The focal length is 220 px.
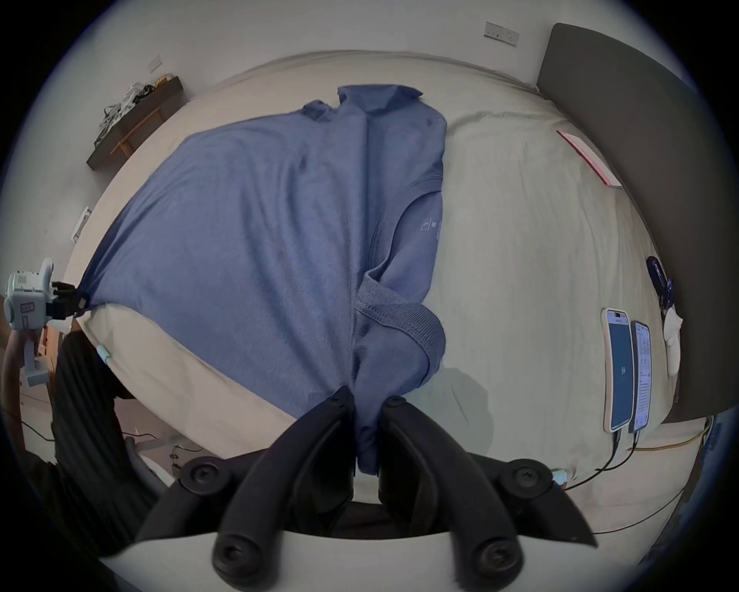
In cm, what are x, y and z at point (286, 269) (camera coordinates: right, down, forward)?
(-7.4, -2.4, 18.4)

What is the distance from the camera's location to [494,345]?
0.16 meters

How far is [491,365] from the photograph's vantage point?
158 mm

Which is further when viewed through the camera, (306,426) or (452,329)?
(452,329)

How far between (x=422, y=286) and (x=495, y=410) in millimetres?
125

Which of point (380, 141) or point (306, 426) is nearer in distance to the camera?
point (306, 426)

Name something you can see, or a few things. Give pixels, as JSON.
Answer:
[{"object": "ribbed sleeve cuff", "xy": [403, 317]}]

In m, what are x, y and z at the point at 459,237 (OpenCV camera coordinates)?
(0.089, -0.058, 0.199)

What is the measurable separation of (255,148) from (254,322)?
268 mm

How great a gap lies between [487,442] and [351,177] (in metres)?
0.28

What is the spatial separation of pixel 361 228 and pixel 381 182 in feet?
0.24

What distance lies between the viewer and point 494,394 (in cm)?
15.1

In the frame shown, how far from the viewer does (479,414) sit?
0.15 m

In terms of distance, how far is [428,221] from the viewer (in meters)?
0.19

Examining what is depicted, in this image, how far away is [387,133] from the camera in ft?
0.79

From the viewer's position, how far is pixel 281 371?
15.3cm

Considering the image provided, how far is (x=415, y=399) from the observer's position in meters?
0.15

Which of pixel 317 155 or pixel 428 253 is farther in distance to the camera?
pixel 317 155
